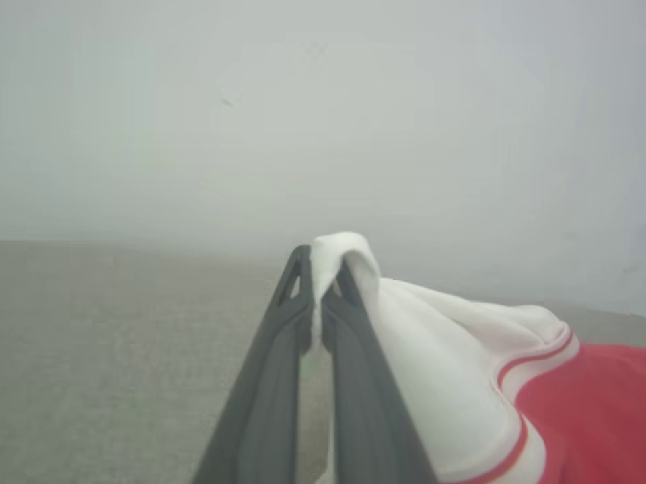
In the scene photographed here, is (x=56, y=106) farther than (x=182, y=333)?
Yes

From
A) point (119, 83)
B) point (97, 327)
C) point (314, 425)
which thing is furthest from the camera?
point (119, 83)

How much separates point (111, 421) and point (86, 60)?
0.454 metres

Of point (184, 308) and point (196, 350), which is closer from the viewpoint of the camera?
point (196, 350)

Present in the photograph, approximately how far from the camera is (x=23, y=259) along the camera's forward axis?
32.2 cm

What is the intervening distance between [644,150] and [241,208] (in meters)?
0.685

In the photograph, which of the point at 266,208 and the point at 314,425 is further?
the point at 266,208

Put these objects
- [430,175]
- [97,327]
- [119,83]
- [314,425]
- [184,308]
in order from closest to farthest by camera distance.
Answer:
[314,425] < [97,327] < [184,308] < [119,83] < [430,175]

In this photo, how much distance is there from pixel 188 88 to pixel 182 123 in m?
0.050

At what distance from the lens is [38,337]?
248mm

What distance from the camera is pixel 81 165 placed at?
19.30 inches

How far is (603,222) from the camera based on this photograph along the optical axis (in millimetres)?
590

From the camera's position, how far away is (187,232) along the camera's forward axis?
55.3 centimetres

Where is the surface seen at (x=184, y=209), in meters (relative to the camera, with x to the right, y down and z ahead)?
(-0.225, -0.054, 0.533)

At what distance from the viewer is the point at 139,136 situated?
47.3 cm

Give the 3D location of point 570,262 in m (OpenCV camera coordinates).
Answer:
(0.483, 0.040, 0.629)

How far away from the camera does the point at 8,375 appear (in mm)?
217

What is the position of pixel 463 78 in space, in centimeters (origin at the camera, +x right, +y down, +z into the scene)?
(20.0, -23.5, 45.6)

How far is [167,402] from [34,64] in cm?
48.9

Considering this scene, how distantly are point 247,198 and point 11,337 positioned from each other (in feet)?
1.115

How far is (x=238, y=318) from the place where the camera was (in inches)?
12.22

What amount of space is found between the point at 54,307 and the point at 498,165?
597 millimetres

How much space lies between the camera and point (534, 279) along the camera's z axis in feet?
2.117
